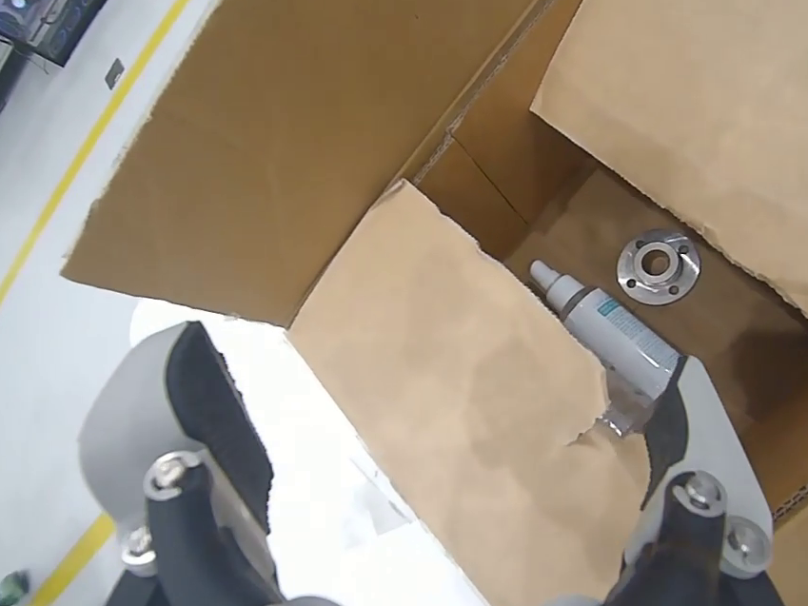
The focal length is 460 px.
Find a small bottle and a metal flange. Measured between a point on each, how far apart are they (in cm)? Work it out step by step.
Small bottle: pixel (605, 321), depth ≈ 31.9 cm
Metal flange: pixel (656, 265), depth ≈ 34.2 cm
Offset across the image ≈ 6.3 cm
Depth offset = 34.2 − 31.9 = 2.3 cm
Straight-line distance = √(offset across the image² + depth offset²) = √(6.3² + 2.3²) = 6.7 cm
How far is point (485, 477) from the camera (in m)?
0.215
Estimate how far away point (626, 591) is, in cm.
6.8
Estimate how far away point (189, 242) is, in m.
0.212
